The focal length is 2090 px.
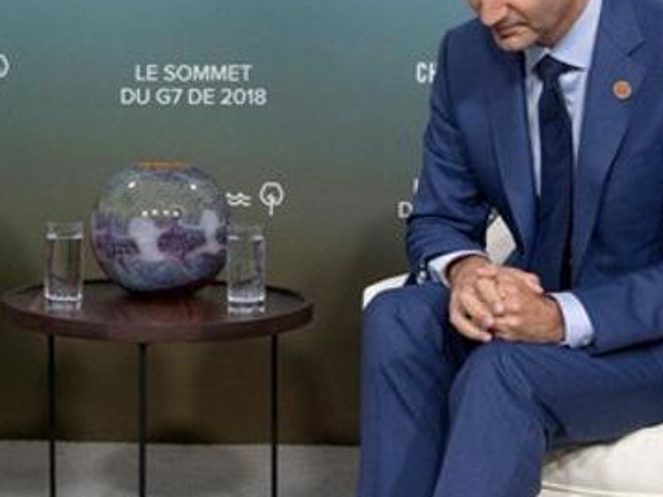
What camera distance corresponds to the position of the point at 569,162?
323 centimetres

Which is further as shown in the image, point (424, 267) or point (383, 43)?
point (383, 43)

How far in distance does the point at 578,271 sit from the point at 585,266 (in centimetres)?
1

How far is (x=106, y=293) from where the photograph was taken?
12.5ft

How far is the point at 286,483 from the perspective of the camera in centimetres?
448

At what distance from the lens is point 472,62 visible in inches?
131

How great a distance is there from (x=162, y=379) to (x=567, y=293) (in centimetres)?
181

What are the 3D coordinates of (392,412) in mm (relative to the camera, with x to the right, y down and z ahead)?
(90, 244, 3137)

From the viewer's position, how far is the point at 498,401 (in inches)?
117

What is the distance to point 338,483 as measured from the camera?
451cm

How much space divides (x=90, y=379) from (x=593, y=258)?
1.82m

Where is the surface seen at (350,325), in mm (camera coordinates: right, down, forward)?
(41, 174, 4762)

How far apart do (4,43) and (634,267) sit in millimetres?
1869

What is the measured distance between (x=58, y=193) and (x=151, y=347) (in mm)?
408

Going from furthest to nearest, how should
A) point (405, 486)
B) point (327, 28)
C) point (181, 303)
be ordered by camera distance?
1. point (327, 28)
2. point (181, 303)
3. point (405, 486)

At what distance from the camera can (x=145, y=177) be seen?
12.1 feet

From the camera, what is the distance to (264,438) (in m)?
4.80

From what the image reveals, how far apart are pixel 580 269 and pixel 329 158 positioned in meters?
1.49

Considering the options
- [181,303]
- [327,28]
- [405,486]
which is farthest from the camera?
[327,28]

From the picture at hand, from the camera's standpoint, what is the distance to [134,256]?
3.68 m

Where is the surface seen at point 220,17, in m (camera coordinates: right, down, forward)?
(-0.25, -0.51, 4.61)

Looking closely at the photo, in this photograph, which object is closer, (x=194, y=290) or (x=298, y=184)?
(x=194, y=290)

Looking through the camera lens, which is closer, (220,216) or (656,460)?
(656,460)
